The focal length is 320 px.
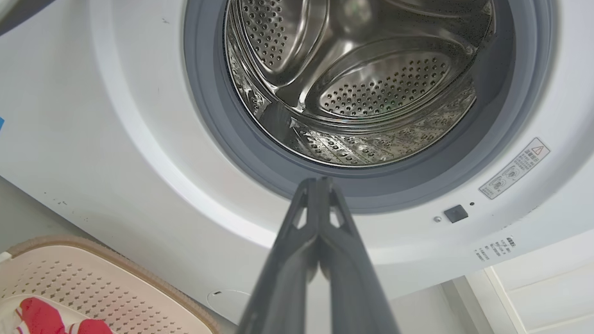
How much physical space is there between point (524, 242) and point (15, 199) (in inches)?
27.37

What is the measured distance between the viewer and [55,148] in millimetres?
400

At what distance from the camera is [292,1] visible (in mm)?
632

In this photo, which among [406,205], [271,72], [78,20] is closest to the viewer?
[78,20]

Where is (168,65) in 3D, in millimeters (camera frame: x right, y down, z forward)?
(-130, -103, 330)

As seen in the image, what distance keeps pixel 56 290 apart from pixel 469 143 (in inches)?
21.00

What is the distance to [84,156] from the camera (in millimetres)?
400

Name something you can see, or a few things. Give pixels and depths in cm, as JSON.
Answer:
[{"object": "basket", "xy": [126, 306], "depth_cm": 43.4}]

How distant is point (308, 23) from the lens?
64.3cm

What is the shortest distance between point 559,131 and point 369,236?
0.814 ft

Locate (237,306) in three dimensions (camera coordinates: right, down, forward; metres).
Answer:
(-0.102, 0.240, 0.546)

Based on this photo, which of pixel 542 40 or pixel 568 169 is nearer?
pixel 542 40

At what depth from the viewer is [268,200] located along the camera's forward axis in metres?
0.416

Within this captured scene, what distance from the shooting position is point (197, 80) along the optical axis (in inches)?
13.14

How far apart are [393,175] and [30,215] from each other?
0.524 metres

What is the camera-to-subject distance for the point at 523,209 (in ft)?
1.102

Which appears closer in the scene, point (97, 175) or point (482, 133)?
point (482, 133)

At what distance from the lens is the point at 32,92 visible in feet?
1.168
